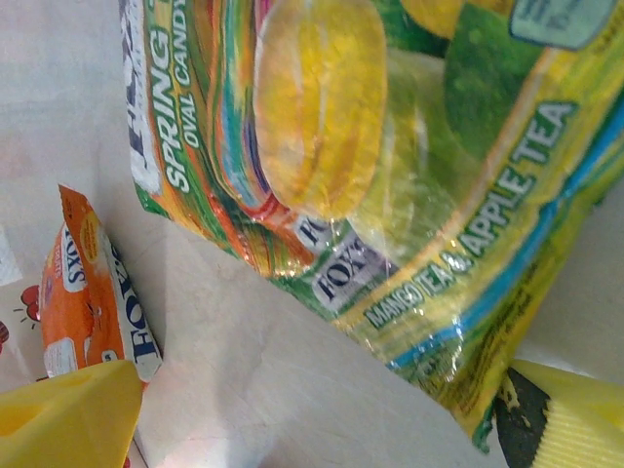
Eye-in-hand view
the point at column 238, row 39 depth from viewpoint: 8 centimeters.
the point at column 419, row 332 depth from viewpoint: 9 centimeters.
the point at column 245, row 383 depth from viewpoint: 19 centimeters.
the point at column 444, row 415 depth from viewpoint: 12 centimeters.
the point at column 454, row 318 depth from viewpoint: 9 centimeters.
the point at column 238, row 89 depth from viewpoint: 8 centimeters.
